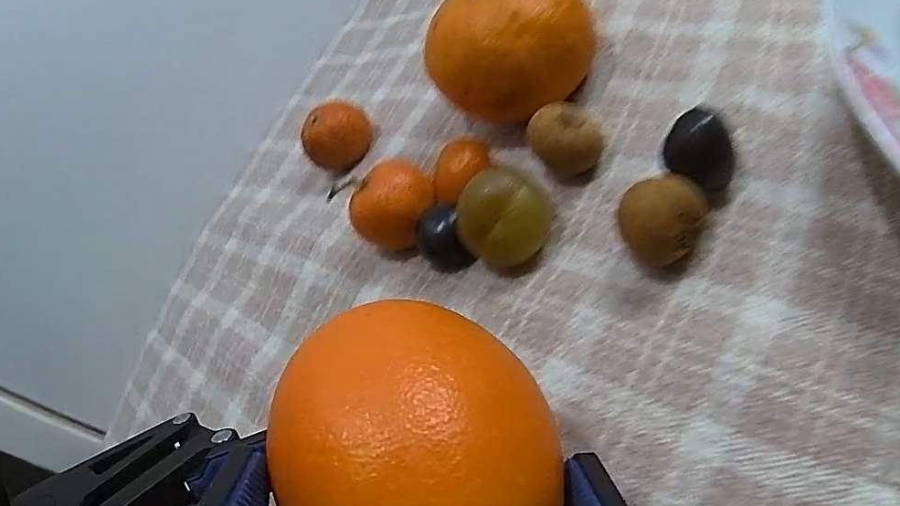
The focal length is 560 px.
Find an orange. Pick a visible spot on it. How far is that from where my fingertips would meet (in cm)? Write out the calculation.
Where the fingertips would meet: pixel (413, 472), depth ≈ 12.9 cm
Orange: pixel (416, 471), depth ≈ 9.4 cm
Forward = object depth - fingertip depth = 9.4 - 12.9 = -3.5 cm
Right of the fingertips ≈ 0.0 cm
Down from the fingertips ≈ -1.0 cm
Distance = sqrt(forward^2 + right^2 + down^2) = sqrt((-3.5)^2 + 0.0^2 + (-1.0)^2) = 3.6 cm
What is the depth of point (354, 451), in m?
0.097
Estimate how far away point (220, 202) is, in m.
0.393
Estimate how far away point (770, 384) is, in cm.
12.1
